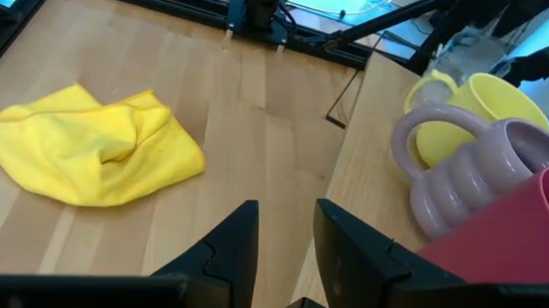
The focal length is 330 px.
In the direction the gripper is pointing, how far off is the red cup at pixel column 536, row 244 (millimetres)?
Still 42 mm.
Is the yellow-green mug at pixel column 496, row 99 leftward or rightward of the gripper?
Right, as far as I can tell.
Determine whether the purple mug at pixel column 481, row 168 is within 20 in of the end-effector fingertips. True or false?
True.
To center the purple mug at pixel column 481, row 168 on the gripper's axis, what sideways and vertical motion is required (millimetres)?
Shift 157 mm right and 36 mm down.
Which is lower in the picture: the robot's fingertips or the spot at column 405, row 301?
In the picture, the spot at column 405, row 301 appears lower than the robot's fingertips.
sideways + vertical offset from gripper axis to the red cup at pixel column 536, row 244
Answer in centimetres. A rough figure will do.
It's 13 cm right and 4 cm down.
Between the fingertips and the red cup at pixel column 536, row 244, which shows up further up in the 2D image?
The fingertips are further up in the 2D image.
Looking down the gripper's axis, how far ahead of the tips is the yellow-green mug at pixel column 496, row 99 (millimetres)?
Around 242 mm to go.
